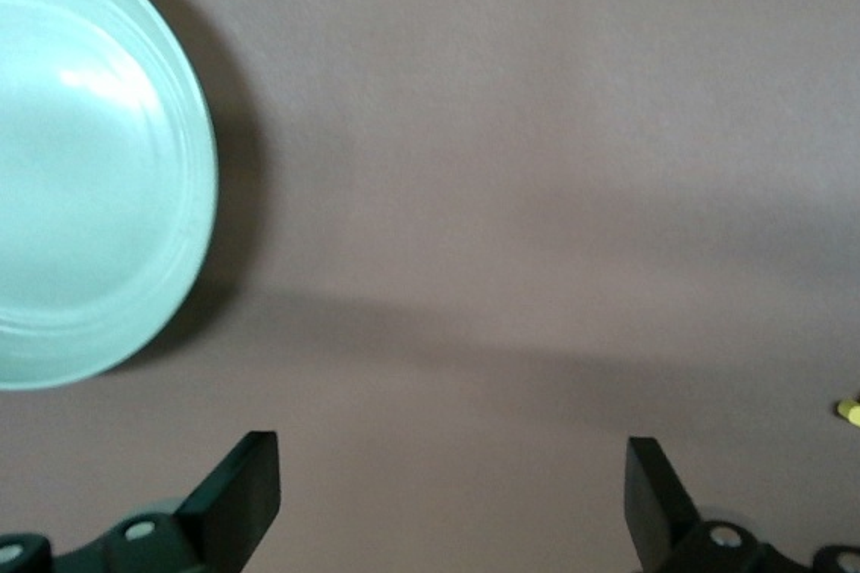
| hand lateral shift for the blue plate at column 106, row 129 | Left: 15.9 cm |
| Aim at the blue plate image vertical direction | Up |
